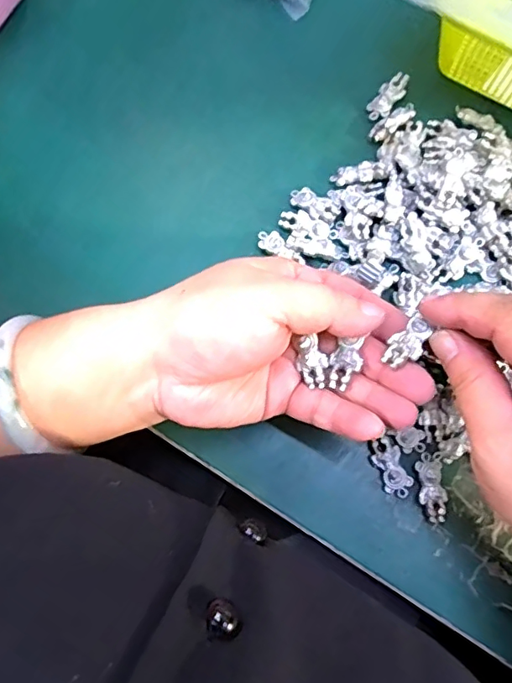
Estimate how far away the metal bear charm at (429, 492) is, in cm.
27.4
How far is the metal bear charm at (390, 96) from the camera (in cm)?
32.3
